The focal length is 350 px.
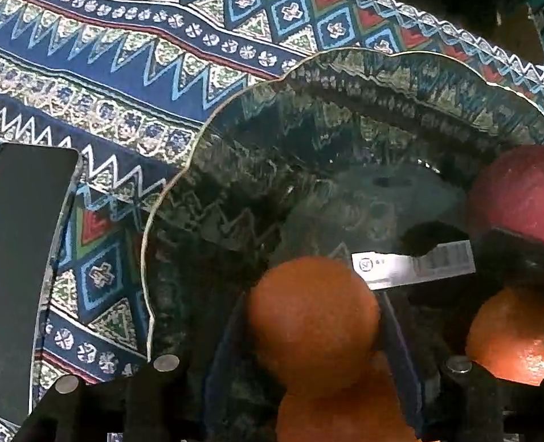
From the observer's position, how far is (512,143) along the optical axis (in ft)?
0.558

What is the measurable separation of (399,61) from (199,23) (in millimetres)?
135

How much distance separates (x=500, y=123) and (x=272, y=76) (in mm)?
148

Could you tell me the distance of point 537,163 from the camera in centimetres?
10.7

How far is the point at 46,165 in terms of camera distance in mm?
176

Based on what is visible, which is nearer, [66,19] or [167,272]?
[167,272]

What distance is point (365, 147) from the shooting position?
200mm

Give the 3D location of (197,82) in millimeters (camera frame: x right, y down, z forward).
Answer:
(-49, -87, 207)

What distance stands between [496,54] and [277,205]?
0.725 feet

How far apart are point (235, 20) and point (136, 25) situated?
0.071m

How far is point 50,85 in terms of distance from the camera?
192 mm

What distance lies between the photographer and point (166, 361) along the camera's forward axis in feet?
0.264

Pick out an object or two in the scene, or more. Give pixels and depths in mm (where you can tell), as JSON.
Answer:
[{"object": "blue patterned tablecloth", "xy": [115, 11], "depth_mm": 207}, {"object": "dark patterned plate", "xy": [315, 119], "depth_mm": 203}, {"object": "black phone", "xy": [7, 273]}, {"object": "apple", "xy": [543, 199], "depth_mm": 102}]

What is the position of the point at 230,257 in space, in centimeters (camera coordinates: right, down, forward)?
(-2.1, 1.9, 18.0)

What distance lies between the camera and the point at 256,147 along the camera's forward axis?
0.640 ft

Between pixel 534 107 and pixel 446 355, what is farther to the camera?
pixel 534 107

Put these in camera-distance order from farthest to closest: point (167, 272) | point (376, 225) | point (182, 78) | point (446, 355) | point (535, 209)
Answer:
point (182, 78), point (376, 225), point (167, 272), point (535, 209), point (446, 355)

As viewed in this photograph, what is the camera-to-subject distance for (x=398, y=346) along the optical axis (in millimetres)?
86
